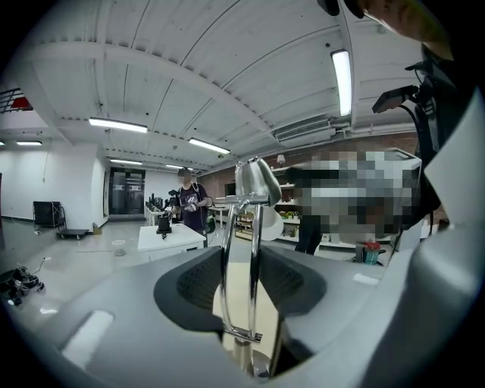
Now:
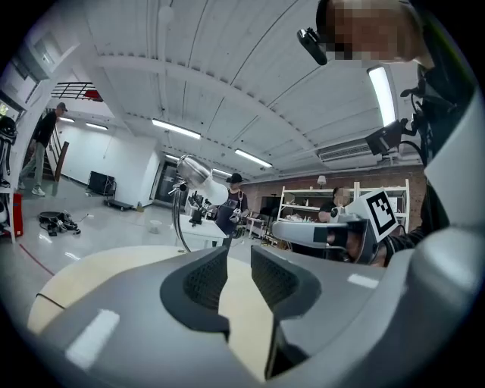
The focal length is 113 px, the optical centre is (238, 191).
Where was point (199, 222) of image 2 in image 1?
[169, 230]
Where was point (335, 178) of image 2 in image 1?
[293, 155]
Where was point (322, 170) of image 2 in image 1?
[279, 149]
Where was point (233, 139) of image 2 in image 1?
[185, 128]
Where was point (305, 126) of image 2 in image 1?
[261, 108]
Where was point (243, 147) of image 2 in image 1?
[197, 135]
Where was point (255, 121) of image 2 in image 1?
[208, 105]
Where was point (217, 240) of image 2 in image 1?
[196, 245]
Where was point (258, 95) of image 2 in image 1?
[211, 76]
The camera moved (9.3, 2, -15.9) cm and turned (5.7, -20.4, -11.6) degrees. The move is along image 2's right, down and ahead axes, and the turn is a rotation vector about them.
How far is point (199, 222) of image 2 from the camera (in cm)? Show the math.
Match in image 1: (169, 230)
Lens distortion: too large to triangulate
Depth ~ 145.6 cm
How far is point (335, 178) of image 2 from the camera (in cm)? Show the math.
Match in image 1: (293, 155)
Lens distortion: too large to triangulate
Depth ~ 261.8 cm
